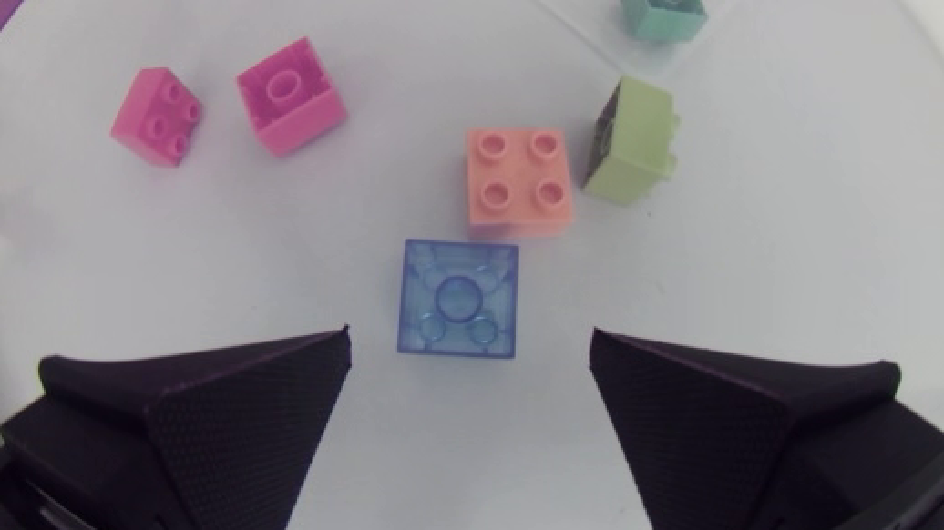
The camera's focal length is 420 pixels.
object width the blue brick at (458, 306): 3.1 cm
